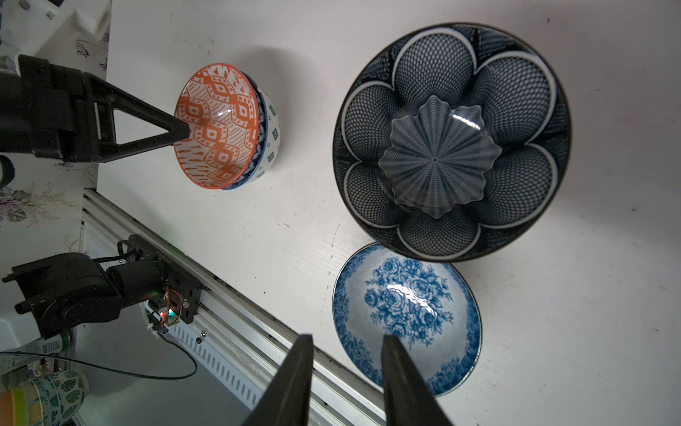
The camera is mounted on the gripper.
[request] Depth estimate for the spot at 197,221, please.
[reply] roughly 36.0 cm
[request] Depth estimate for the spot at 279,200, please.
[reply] roughly 29.5 cm
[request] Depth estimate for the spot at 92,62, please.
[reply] roughly 46.9 cm
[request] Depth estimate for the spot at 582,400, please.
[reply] roughly 18.8 cm
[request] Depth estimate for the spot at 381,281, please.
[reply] roughly 23.6 cm
